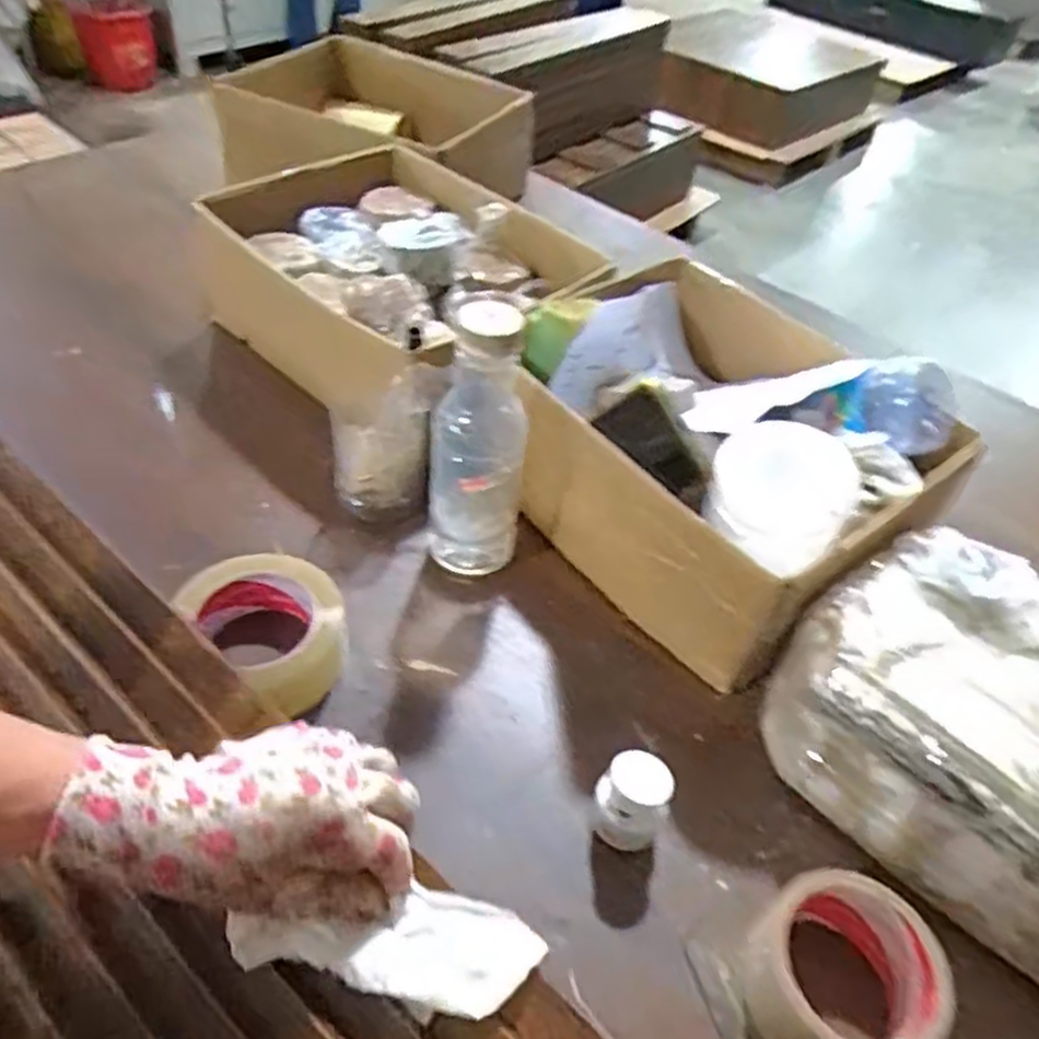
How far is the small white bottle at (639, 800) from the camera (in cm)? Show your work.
Edge pixels: (634, 749), (634, 852)
True size ≈ 6.1 cm
Size in pixels = 852 - 749 = 103 px
Focal length ≈ 820 px
Distance = focal length × true size / size in pixels = 820 × 6.1 / 103 = 48.6 cm
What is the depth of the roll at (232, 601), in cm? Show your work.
Edge pixels: (199, 571), (317, 707)
True size ≈ 12.3 cm
Size in pixels = √((317 - 199)² + (707 - 571)²) = 180 px
Distance = focal length × true size / size in pixels = 820 × 12.3 / 180 = 56.0 cm
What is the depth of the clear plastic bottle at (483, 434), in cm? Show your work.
Edge pixels: (485, 293), (472, 577)
True size ≈ 20.3 cm
Size in pixels = √((485 - 472)² + (577 - 293)²) = 284 px
Distance = focal length × true size / size in pixels = 820 × 20.3 / 284 = 58.6 cm
